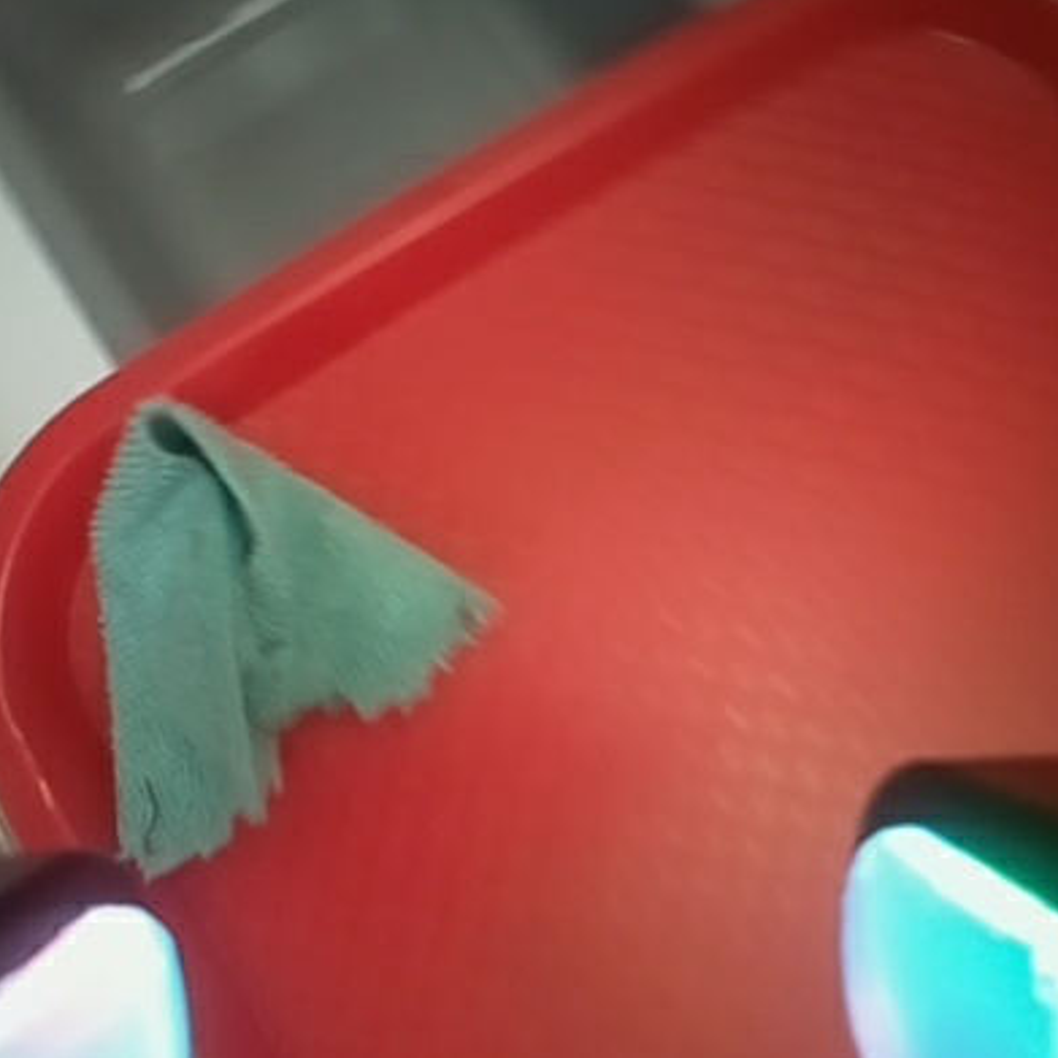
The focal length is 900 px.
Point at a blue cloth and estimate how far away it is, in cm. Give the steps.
Location: (261, 604)
Endpoints: (119, 823), (327, 493)
Size in pixels = sqrt((327 - 119)^2 + (823 - 493)^2) = 390 px
Actual size ≈ 7.5 cm
Distance = focal length * actual size / size in pixels = 900 * 7.5 / 390 = 17.3 cm
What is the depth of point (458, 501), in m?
0.186
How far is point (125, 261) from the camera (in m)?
0.198
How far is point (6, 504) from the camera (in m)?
0.172
